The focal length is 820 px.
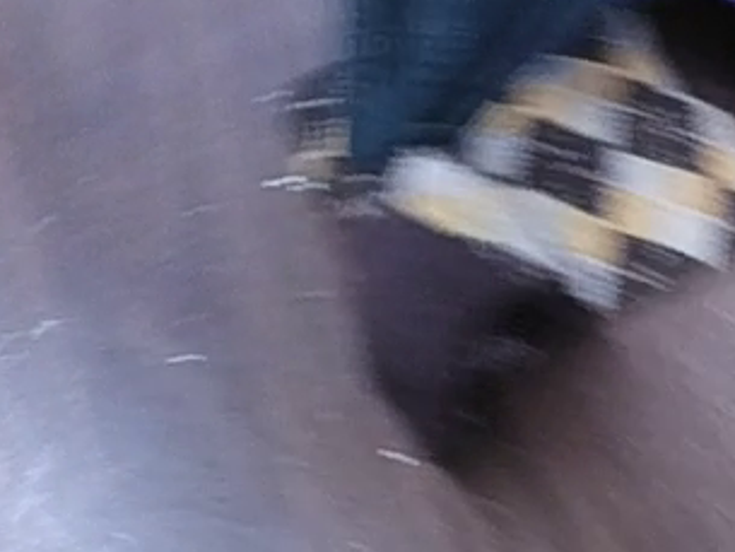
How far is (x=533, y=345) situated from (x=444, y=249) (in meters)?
0.030

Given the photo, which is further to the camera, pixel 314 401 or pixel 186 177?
pixel 186 177

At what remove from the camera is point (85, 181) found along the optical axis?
0.627ft

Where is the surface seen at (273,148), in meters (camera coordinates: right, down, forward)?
(-0.023, -0.031, 0.197)

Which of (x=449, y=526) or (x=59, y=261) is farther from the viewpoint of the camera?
(x=59, y=261)

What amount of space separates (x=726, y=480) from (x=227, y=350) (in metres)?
0.105

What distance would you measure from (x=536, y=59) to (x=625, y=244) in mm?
50

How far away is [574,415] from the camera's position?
15.9 cm

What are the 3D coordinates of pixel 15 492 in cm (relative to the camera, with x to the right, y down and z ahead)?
(-7.1, 4.2, 14.9)

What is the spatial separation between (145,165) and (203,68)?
3.5 centimetres

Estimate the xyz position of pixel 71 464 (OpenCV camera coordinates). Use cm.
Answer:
(-5.9, 3.7, 15.3)

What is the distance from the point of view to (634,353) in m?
0.166

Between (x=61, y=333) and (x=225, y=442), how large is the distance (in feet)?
0.147

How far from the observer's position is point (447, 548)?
0.144 meters

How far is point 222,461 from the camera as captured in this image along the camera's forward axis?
15.4 centimetres

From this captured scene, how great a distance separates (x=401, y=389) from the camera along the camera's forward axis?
6.39 inches

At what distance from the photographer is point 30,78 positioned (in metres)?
0.211

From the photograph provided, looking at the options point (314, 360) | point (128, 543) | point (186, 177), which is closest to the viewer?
point (128, 543)

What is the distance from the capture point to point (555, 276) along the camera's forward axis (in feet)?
0.572

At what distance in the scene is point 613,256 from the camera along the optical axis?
178mm

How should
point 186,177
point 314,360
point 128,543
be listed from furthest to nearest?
point 186,177
point 314,360
point 128,543

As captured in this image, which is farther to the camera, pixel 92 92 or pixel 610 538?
pixel 92 92
